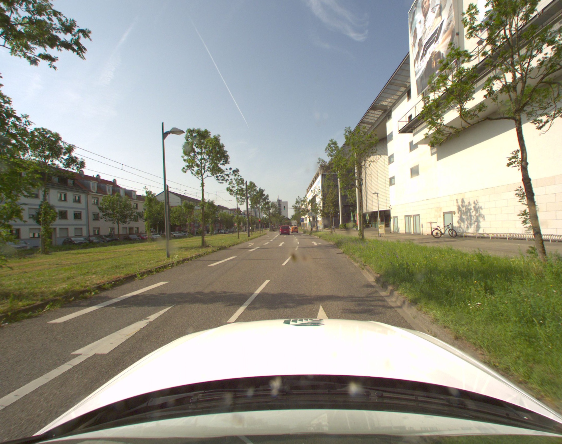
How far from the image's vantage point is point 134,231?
209ft

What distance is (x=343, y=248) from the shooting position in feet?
47.5

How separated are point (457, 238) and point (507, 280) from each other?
46.4 ft

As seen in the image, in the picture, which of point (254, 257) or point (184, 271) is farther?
point (254, 257)

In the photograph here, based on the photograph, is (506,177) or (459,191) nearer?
(506,177)

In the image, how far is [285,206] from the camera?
5386 cm

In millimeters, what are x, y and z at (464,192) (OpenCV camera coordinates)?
(14748, -2305, 18481)

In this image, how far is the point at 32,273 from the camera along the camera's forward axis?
8602mm

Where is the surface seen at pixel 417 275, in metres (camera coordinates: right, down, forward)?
(2.88, 1.11, 4.88)

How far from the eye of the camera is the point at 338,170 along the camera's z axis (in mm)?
15846

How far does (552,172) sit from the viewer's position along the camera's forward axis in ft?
39.3

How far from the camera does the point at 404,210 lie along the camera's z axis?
93.7 feet

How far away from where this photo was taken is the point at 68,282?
6.52 m

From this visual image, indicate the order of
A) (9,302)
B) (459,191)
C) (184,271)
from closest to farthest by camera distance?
(9,302) < (184,271) < (459,191)

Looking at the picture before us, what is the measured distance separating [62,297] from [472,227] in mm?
22920

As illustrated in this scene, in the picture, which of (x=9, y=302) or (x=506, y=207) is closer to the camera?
(x=9, y=302)

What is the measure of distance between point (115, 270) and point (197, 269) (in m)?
2.44

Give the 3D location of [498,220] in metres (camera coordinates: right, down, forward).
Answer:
(14.74, -0.13, 15.39)

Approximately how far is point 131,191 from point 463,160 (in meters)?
69.0

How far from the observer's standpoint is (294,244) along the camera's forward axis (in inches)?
777

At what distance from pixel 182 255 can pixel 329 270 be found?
7.65 meters

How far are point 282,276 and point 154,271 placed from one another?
4.68 metres

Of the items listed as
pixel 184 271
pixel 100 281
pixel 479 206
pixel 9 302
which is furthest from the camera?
pixel 479 206
